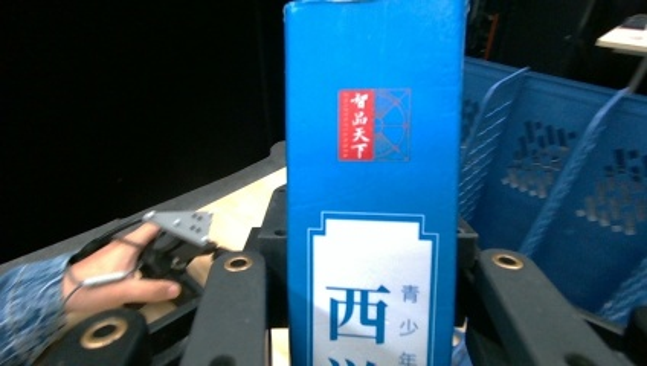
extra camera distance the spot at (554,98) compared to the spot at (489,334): 266 millimetres.
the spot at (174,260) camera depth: 370 millimetres.
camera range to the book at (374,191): 67 millimetres.
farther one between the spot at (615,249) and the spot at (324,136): The spot at (615,249).
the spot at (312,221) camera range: 70 millimetres.
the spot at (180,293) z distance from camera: 369 millimetres.
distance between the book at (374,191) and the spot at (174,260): 360 millimetres.
